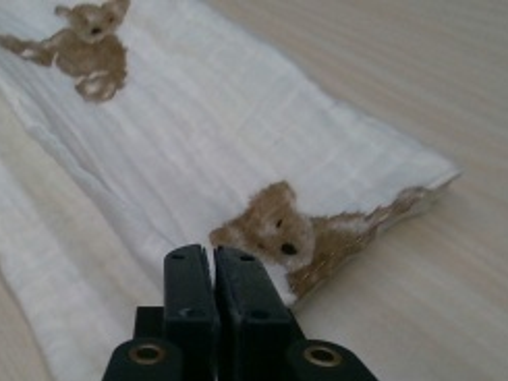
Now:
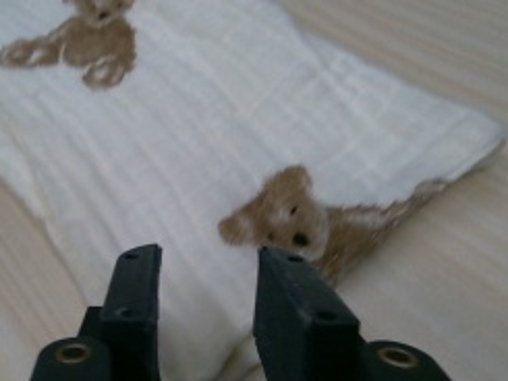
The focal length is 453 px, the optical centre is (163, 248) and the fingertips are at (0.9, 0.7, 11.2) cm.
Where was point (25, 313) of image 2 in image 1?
out of view
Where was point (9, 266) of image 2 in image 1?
out of view
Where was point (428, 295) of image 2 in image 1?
[369, 337]
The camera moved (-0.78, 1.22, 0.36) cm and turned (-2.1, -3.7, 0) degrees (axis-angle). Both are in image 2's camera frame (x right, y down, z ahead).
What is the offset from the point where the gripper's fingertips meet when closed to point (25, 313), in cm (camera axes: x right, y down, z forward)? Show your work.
Match in image 1: out of view, so can't triangulate
Estimated depth ≈ 14.4 cm
Right of the camera = (x − centre x) × depth ÷ focal length = (25 − 163) × 14.4 ÷ 453 = -4.4 cm
Down from the camera = (y − centre y) × depth ÷ focal length = (313 − 248) × 14.4 ÷ 453 = 2.1 cm
Offset = (right, down, depth) − fingertips = (-4.4, 2.1, 14.4) − (0.9, 0.7, 11.2) = (-5.3, 1.4, 3.2) cm
Would closing now pinch that exact spot? no
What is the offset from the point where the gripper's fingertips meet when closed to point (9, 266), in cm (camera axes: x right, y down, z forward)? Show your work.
Match in image 1: out of view, so can't triangulate
Estimated depth ≈ 15.5 cm
Right of the camera = (x − centre x) × depth ÷ focal length = (9 − 163) × 15.5 ÷ 453 = -5.3 cm
Down from the camera = (y − centre y) × depth ÷ focal length = (266 − 248) × 15.5 ÷ 453 = 0.6 cm
Offset = (right, down, depth) − fingertips = (-5.3, 0.6, 15.5) − (0.9, 0.7, 11.2) = (-6.2, -0.1, 4.3) cm
Would closing now pinch that exact spot? no
